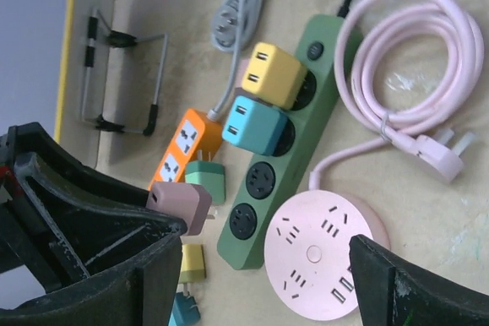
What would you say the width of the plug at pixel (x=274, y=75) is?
1.9 inches
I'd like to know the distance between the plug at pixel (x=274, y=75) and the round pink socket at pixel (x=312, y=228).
5.0 inches
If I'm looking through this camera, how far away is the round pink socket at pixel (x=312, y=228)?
11.0 inches
